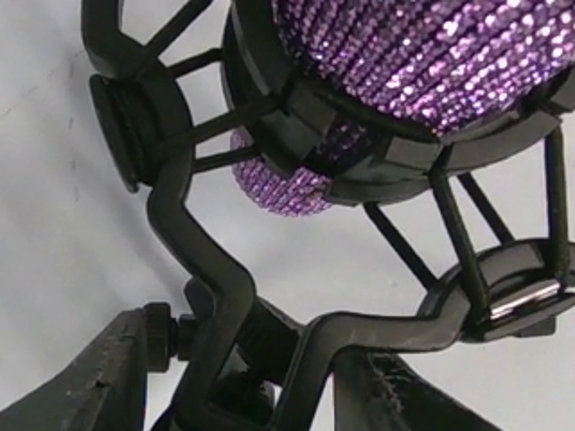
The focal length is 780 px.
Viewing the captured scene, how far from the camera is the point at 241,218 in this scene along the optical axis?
292mm

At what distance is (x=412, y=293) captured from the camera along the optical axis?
293 mm

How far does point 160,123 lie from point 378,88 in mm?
36

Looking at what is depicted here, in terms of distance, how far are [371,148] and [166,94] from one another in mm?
34

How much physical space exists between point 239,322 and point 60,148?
0.658 ft

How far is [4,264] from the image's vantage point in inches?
11.53

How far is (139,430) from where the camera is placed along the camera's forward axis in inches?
4.75

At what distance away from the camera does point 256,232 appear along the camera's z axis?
29.2 cm

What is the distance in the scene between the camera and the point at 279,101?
4.61 inches

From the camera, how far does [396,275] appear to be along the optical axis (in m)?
0.29

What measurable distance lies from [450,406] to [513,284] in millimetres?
35

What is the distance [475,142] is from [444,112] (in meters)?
0.01

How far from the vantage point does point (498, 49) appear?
0.09 m

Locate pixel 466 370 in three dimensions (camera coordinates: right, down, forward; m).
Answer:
(0.068, 0.059, 0.296)

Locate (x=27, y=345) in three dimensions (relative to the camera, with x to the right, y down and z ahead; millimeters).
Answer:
(-101, 51, 295)

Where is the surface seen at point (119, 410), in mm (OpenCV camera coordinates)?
(-23, 27, 105)

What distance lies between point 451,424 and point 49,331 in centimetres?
23.4

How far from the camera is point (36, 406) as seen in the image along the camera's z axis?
9.6 cm
